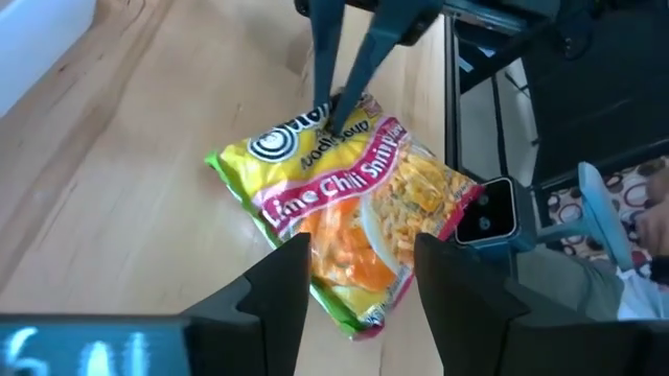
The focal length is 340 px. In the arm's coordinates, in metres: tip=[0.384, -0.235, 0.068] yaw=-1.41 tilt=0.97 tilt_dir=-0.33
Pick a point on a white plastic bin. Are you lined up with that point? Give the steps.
White plastic bin: at (43, 24)
Where the gripper would land if lowered straight down: (271, 286)
Offset right in the picture ≈ -0.110 m
Offset up in the picture ≈ 0.076 m
Picture right, in the arm's axes = (cos(yaw), sin(yaw)) = (cos(-1.41), sin(-1.41)) = (0.160, -0.987)
Picture up, in the arm's axes = (-sin(yaw), cos(yaw)) = (0.987, 0.160)
Move = offset right × picture right + offset up × picture up = -0.110 × (0.160, -0.987) + 0.076 × (0.987, 0.160) = (0.057, 0.121) m
New position = tip + move = (0.384, -0.235) + (0.057, 0.121) = (0.441, -0.114) m
Distance to move = √(0.057² + 0.121²) = 0.134 m
Lined up (within 0.02 m)? 0.134 ≥ 0.02, so no
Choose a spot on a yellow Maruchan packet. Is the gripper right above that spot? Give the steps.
Yellow Maruchan packet: at (353, 187)
Where the gripper would land if lowered straight down: (271, 286)
Offset right in the picture ≈ 0.019 m
Offset up in the picture ≈ 0.042 m
Picture right, in the arm's axes = (cos(yaw), sin(yaw)) = (cos(-1.41), sin(-1.41)) = (0.160, -0.987)
Picture up, in the arm's axes = (-sin(yaw), cos(yaw)) = (0.987, 0.160)
Move = offset right × picture right + offset up × picture up = 0.019 × (0.160, -0.987) + 0.042 × (0.987, 0.160) = (0.044, -0.012) m
New position = tip + move = (0.384, -0.235) + (0.044, -0.012) = (0.428, -0.247) m
Distance to move = √(0.044² + (-0.012)²) = 0.046 m
Lined up (within 0.02 m)? 0.046 ≥ 0.02, so no
